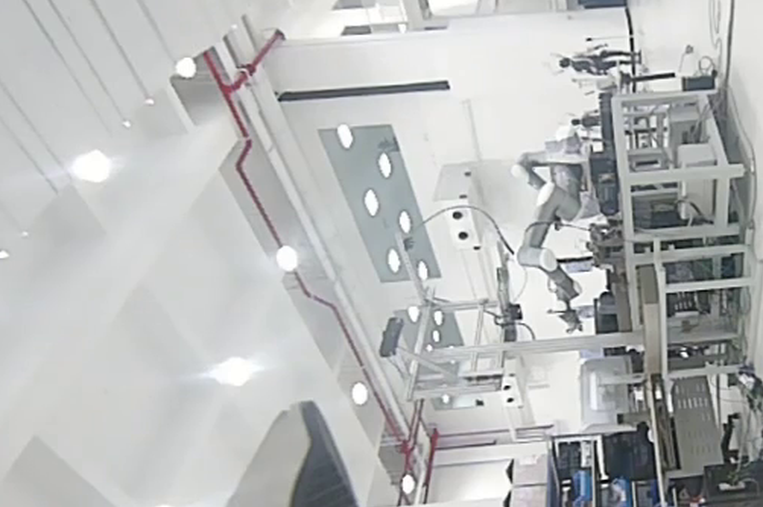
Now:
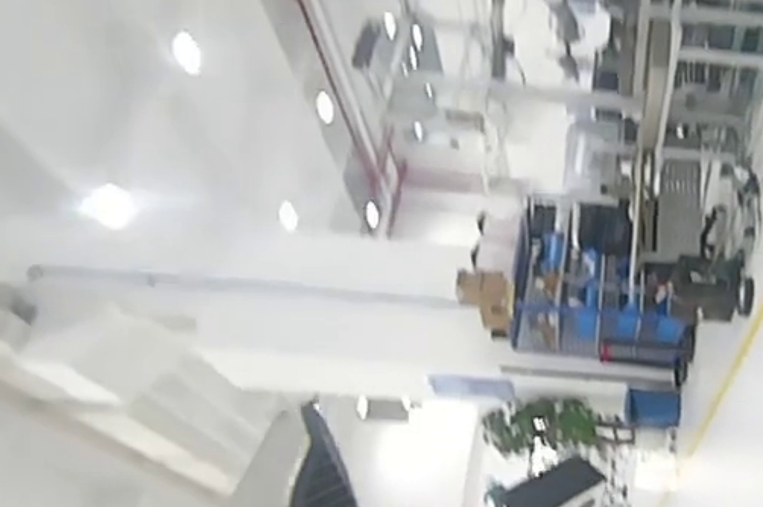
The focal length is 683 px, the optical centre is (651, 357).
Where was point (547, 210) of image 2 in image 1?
[572, 447]
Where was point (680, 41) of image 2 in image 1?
[665, 279]
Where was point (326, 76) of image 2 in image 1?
[359, 367]
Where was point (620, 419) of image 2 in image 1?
out of view
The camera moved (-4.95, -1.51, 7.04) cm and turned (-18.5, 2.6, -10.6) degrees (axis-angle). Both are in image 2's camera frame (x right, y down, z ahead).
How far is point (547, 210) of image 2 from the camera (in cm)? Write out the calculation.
Match in image 1: (572, 447)
Lens distortion: small
With the camera's turn undone = (572, 447) rotated by (18.5, -2.6, 10.6) degrees = (544, 206)
Disparity in y = 206 − 210 = -4 px, too small to triangulate
Depth by eye ≈ 631.6 cm
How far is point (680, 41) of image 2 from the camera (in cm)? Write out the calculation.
Match in image 1: (665, 279)
Lens distortion: small
With the camera's turn undone = (665, 279) rotated by (18.5, -2.6, 10.6) degrees = (671, 41)
Disparity in x = 671 − 680 = -9 px, too small to triangulate
Depth by eye ≈ 402.9 cm
